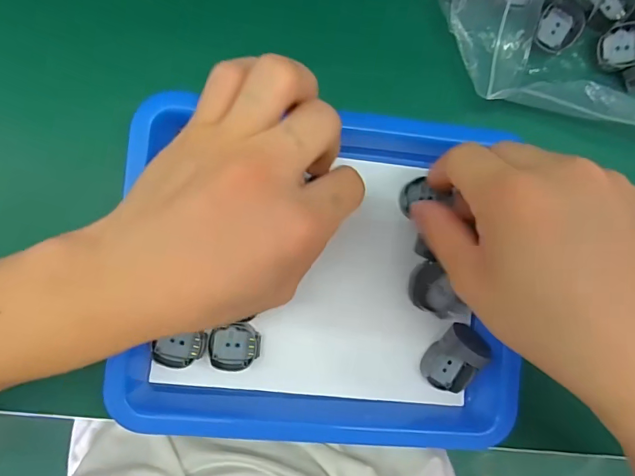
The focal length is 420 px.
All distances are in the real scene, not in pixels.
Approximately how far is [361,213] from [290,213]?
101mm

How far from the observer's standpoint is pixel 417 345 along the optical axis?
24.9cm

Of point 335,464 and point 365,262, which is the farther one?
point 335,464

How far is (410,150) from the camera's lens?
0.797ft

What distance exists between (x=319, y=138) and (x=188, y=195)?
0.188 ft

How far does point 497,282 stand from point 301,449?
8.91 inches

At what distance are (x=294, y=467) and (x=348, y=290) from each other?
150mm

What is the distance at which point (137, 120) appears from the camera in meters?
0.216

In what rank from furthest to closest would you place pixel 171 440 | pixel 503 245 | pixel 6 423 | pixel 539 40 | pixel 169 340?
pixel 6 423 > pixel 171 440 > pixel 539 40 > pixel 169 340 > pixel 503 245

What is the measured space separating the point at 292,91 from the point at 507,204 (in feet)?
0.302

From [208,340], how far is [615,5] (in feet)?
1.036

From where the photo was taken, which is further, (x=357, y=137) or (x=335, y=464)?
(x=335, y=464)

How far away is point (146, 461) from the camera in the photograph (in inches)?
12.06

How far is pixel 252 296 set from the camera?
16.6cm

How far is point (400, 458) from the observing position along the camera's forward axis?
330mm

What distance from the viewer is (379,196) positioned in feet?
0.812

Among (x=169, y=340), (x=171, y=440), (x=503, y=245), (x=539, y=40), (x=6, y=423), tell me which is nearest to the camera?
(x=503, y=245)

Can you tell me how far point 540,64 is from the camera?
26.3 cm

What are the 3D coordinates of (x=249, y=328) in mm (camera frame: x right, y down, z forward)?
(-38, 51, 237)

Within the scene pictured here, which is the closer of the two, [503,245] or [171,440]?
[503,245]

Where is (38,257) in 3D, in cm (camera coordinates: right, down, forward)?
(-10.5, 0.7, 15.9)

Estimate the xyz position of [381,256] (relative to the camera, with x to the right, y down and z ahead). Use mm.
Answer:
(38, 11, 251)

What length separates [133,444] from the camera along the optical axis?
12.35 inches
